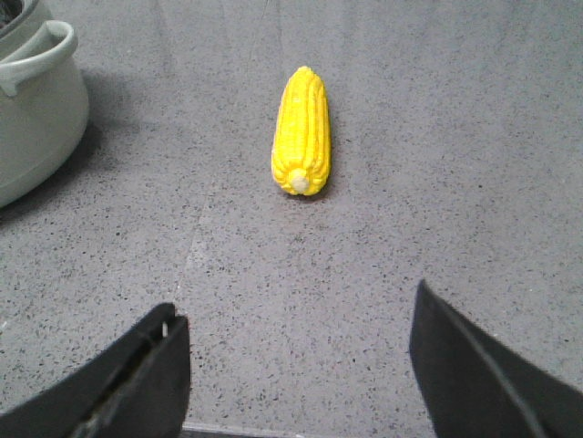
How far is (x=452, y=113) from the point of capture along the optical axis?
0.466 m

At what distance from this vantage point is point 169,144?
1.445 feet

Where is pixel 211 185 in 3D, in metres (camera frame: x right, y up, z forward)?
(-0.069, 0.020, 0.399)

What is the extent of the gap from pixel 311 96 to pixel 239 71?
0.502 feet

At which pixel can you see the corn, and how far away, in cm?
(302, 132), 37.3 cm

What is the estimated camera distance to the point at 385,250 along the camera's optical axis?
346 mm

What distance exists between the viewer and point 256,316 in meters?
0.309

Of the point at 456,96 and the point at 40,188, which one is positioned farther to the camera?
the point at 456,96

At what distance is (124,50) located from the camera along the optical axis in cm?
57.1

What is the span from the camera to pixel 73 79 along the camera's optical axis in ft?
1.275

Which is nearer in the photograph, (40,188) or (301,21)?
(40,188)

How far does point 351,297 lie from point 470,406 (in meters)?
0.237

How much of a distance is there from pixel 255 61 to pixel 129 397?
0.513 m

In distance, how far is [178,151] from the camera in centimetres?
43.3

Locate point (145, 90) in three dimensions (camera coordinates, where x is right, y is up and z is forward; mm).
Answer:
(-161, 132, 507)

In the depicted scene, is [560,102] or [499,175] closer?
[499,175]

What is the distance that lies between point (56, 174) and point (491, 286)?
0.377 metres

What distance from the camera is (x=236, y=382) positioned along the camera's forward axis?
27.8 centimetres

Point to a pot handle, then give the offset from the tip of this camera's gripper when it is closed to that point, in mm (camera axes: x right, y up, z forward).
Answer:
(32, 55), offset (-191, 144, 215)
